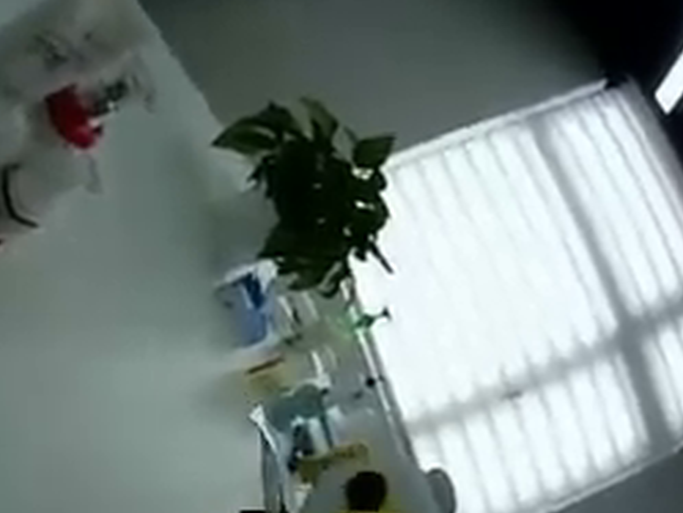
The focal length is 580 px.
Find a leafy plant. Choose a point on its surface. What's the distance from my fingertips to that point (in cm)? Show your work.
Where the fingertips would meet: pixel (261, 486), depth: about 12.4 cm
Leafy plant: pixel (322, 185), depth: about 102.5 cm
Ahead = object depth - fingertip depth = 102.5 - 12.4 = 90.1 cm
Right of the fingertips: about 9.0 cm
Down from the fingertips: about -18.7 cm
Straight-line distance = sqrt(ahead^2 + right^2 + down^2) = sqrt(90.1^2 + 9.0^2 + (-18.7)^2) = 92.5 cm
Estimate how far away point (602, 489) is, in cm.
205.1
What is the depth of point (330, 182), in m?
1.03
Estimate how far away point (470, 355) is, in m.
2.31
